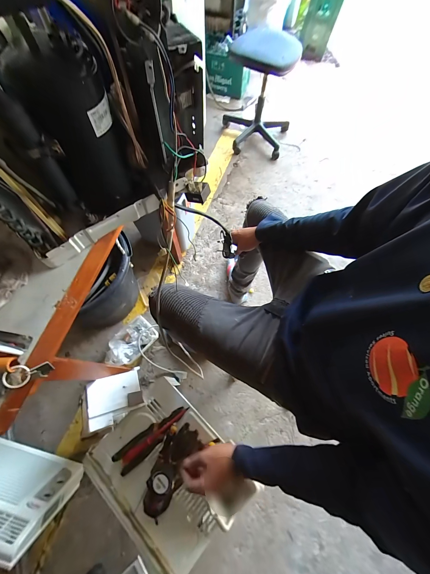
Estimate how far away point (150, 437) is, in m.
0.659
